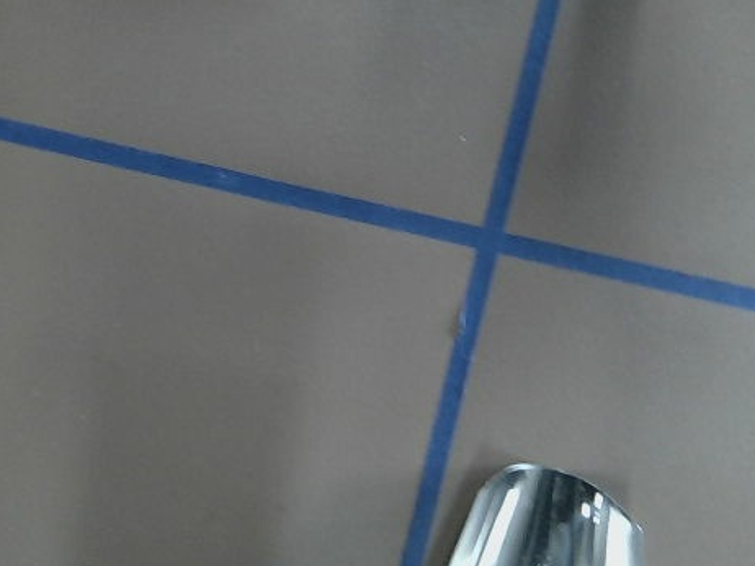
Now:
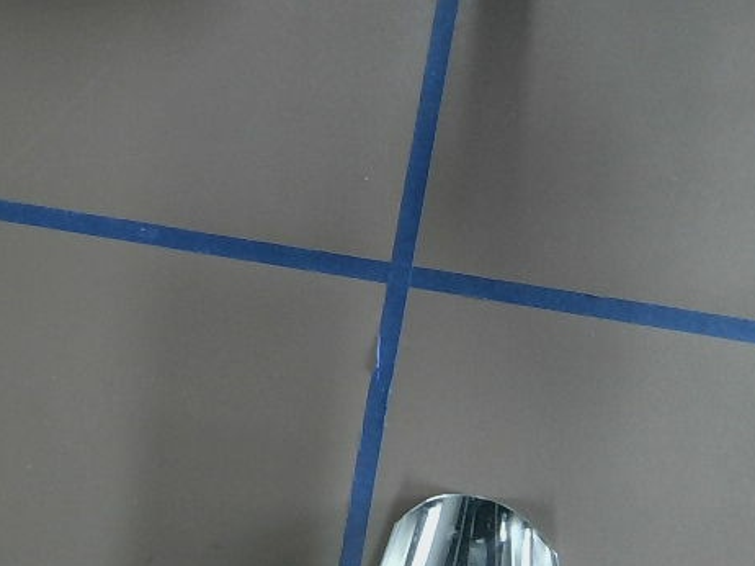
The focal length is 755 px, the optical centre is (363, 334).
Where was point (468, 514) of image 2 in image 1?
[549, 487]
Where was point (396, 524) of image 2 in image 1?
[477, 493]
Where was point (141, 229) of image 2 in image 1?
[219, 175]
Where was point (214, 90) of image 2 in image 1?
[306, 32]
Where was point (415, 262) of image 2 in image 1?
[507, 229]
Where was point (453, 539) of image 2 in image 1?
[534, 511]
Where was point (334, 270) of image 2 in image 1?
[422, 231]
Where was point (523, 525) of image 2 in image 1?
[606, 501]
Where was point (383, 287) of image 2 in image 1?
[472, 251]
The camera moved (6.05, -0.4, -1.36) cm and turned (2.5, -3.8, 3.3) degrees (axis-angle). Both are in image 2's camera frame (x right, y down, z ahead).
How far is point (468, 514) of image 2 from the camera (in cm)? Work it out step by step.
Same point in image 1: (549, 487)
Lens distortion: small
With the camera's turn undone = (549, 487) rotated by (-2.5, 3.8, -3.3) degrees = (615, 512)
Disparity in x = 615 - 468 = 147 px
Pixels from centre = 615 - 363 = 252 px
Depth = (focal length * move right - pixels from centre * move ahead) / disparity = (755 * 6.05 - 252 * (-1.36)) / 147 = (4567.75 - (-342.72)) / 147 = 4910.47 / 147 = 33.4 cm
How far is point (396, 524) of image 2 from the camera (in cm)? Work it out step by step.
Same point in image 1: (477, 493)
Lens distortion: small
With the camera's turn undone = (477, 493) rotated by (-2.5, 3.8, -3.3) degrees = (540, 522)
Disparity in x = 540 - 396 = 144 px
Pixels from centre = 540 - 363 = 177 px
Depth = (focal length * move right - pixels from centre * move ahead) / disparity = (755 * 6.05 - 177 * (-1.36)) / 144 = (4567.75 - (-240.72)) / 144 = 4808.47 / 144 = 33.4 cm
